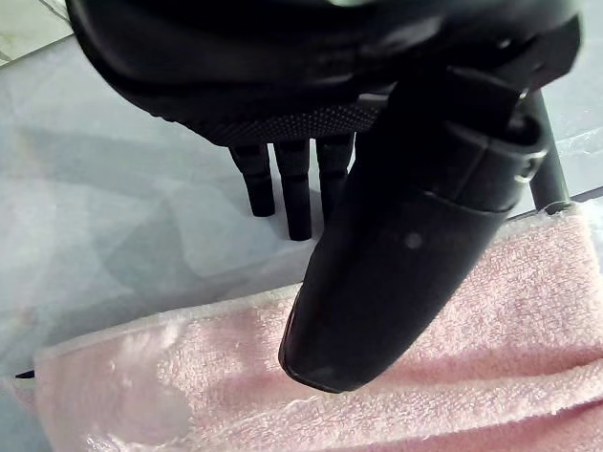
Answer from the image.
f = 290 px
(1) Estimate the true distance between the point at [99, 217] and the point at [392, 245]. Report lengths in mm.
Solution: From the point at [99, 217] to the point at [392, 245] it is 202 millimeters.
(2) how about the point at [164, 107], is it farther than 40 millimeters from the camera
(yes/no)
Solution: yes
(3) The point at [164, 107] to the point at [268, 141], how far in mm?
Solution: The distance separating the point at [164, 107] and the point at [268, 141] is roughly 26 millimeters.
